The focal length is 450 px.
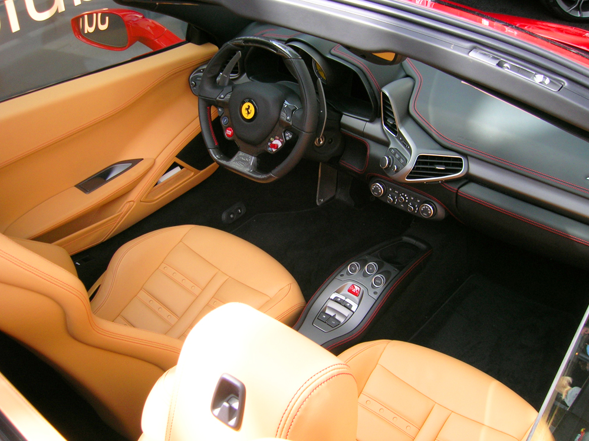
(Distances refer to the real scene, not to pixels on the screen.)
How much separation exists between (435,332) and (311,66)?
1.14m

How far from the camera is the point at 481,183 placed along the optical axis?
142 centimetres

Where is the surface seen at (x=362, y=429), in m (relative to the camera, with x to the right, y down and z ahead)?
(0.17, 0.54, 1.16)

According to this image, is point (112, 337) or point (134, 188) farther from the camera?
point (134, 188)

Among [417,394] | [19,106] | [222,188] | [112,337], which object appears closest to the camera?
[112,337]

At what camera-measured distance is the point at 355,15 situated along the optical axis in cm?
102

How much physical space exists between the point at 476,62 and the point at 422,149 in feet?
1.60

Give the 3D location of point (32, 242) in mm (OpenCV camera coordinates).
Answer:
(-762, 63, 1317)

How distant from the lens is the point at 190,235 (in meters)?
1.59

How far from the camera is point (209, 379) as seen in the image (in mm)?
671

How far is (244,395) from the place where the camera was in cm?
63

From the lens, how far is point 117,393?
110 cm

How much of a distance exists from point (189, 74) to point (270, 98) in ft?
1.85

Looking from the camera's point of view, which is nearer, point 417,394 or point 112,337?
point 112,337

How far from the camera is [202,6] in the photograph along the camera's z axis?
1738mm

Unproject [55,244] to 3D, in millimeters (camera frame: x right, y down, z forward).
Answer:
(-850, 84, 1611)

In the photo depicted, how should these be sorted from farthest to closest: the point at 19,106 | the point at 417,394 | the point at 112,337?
the point at 19,106
the point at 417,394
the point at 112,337

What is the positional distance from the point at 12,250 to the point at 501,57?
1.03m

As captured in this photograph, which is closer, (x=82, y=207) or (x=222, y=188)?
(x=82, y=207)

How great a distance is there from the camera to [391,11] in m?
1.01

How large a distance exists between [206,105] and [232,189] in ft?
1.97

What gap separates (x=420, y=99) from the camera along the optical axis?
1.44 meters

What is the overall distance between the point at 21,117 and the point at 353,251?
141 centimetres
